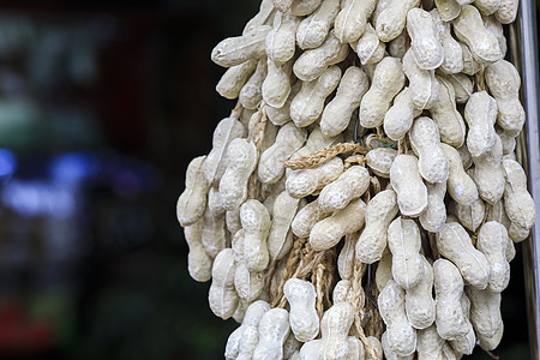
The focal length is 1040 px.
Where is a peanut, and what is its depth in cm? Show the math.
Pixel: (449, 300)
Edges: (444, 259), (453, 339)
Size in pixels = √((453 − 444)² + (339 − 259)²) = 81 px
True size ≈ 4.0 cm
Distance = focal length × true size / size in pixels = 1040 × 4.0 / 81 = 51.4 cm
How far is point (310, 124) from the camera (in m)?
0.564
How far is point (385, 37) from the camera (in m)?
0.533
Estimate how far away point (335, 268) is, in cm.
57.2
